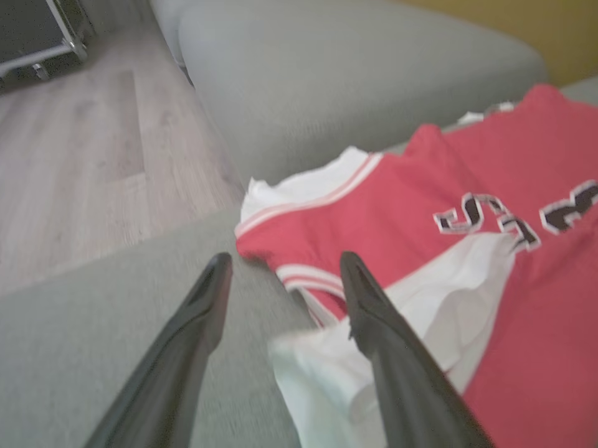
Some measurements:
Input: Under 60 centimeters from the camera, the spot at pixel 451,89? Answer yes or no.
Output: Yes.
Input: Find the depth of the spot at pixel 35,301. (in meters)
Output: 0.232 meters.
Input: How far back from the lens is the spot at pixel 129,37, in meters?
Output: 2.343 meters.
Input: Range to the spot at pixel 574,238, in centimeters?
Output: 18.7 centimeters.
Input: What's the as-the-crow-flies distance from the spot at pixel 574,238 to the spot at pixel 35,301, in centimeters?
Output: 39.1 centimeters.
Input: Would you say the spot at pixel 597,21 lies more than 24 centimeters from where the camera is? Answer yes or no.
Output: Yes.
